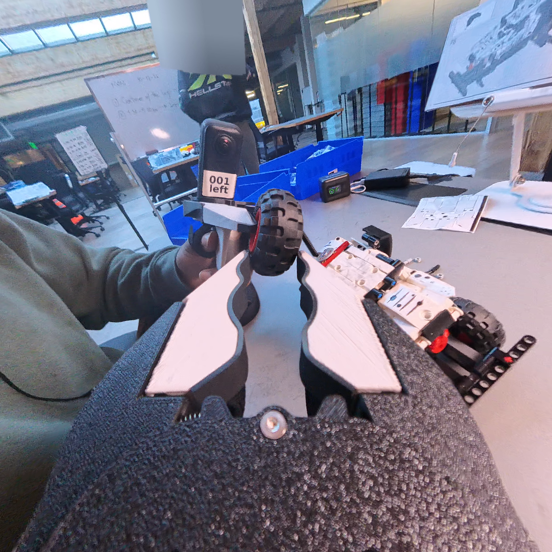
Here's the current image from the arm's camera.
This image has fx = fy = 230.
Operator: Depth of the booklet stand at pixel (519, 138) from the viewer? Tell me briefly.
Robot: Around 364mm.
Operator: How far is the spot at (457, 328) from where the picture was taken? Tell me briefly.
Robot: It's about 198mm away.
Operator: Tell me how far into the scene the spot at (423, 155) sits, measured from the camera. Tell me briefly.
Robot: The spot at (423, 155) sits about 3050mm away.
Operator: Tell me how far into the scene the wheel at pixel (281, 231) sits, measured from the camera. Tell me briefly.
Robot: I'd estimate 131mm.
Operator: How far off is the paper sheet at pixel (445, 212) from whoever took this picture? Tell me briefly.
Robot: The depth is 426mm.
Operator: Report the depth value at the spot at (364, 381). Tell me briefly.
Robot: It's 65mm away.
Operator: Now find how far the wheel at pixel (281, 231) is from the booklet stand at pixel (519, 138). Tell me briefly.
Robot: It comes to 486mm.
